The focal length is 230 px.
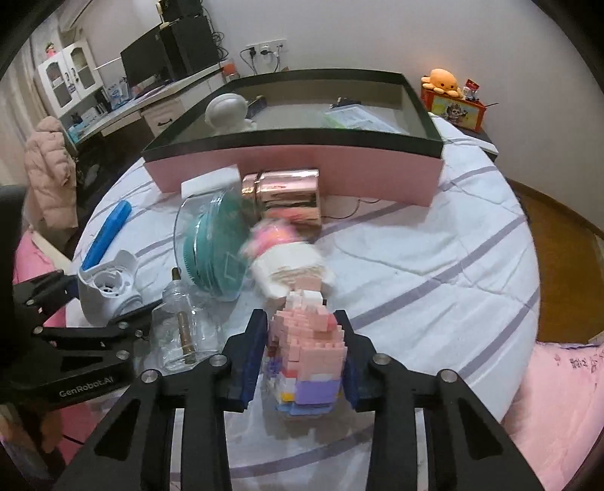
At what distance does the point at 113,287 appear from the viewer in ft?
0.410

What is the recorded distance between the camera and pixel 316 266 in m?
0.126

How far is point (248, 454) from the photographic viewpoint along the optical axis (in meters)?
0.089

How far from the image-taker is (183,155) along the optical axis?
7.06 inches

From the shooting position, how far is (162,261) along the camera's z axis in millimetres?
171

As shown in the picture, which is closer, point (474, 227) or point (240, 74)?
point (474, 227)

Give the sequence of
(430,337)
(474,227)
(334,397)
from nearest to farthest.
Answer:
(334,397)
(430,337)
(474,227)

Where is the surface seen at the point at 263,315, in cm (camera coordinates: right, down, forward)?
(-1.6, 2.7, 10.8)

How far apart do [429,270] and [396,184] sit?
6.9 centimetres

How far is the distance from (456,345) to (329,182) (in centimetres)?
14.4

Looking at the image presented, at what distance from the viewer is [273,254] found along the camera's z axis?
0.130m

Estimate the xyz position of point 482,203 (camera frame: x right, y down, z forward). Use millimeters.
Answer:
(166, -49, 155)

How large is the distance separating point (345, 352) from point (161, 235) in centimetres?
18.7

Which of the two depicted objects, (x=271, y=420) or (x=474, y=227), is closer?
(x=271, y=420)

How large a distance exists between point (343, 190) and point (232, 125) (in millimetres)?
144

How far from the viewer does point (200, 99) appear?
918 millimetres

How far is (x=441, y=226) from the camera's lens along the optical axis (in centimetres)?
14.9
